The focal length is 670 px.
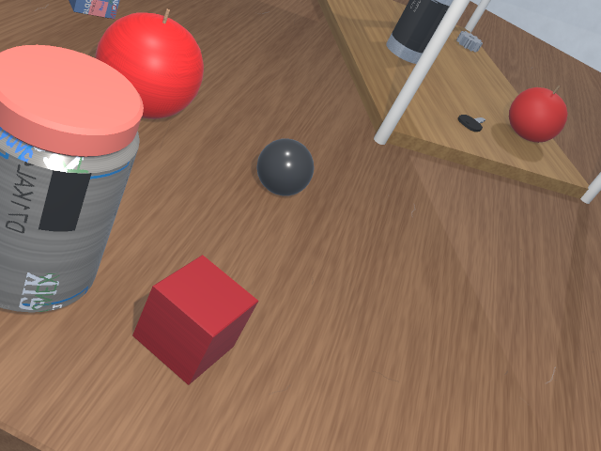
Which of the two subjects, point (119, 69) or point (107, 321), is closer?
point (107, 321)

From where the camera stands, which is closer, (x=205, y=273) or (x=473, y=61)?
(x=205, y=273)

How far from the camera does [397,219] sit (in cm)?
55.8

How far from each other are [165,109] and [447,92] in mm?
412

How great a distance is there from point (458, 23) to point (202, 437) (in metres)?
0.94

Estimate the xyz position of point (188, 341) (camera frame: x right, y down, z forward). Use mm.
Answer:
(-56, 58, 334)

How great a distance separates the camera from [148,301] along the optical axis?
0.34 metres

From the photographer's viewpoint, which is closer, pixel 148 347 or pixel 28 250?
pixel 28 250

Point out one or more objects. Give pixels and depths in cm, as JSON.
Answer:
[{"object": "gear", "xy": [469, 41], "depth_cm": 95.2}, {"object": "key", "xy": [471, 122], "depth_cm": 74.2}, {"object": "block", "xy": [193, 318], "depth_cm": 32.8}, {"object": "jar", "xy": [60, 171], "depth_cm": 28.1}]

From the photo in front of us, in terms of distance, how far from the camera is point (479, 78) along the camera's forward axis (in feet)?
2.89

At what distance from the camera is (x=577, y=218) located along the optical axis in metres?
0.71

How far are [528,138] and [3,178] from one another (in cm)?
62.1

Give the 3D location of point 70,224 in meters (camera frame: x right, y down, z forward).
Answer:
(-0.104, -0.001, 0.304)

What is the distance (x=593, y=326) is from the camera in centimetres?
55.9

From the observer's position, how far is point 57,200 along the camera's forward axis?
29.1 centimetres

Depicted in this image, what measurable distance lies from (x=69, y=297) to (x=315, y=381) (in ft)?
0.47

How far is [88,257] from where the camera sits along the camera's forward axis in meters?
0.33

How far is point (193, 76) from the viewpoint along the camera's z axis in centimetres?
48.8
